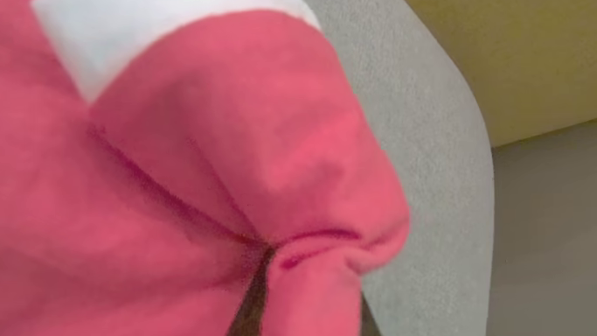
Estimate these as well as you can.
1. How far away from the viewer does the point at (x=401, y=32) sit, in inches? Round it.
It's roughly 12 in from the lens.
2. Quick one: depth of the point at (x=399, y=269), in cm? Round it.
Somewhere near 22 cm.
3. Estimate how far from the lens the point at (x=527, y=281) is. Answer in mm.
483 mm.
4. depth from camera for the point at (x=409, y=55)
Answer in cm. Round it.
Maybe 30 cm.
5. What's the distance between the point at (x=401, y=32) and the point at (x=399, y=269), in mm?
I'd say 170 mm.
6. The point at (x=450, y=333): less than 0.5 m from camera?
yes
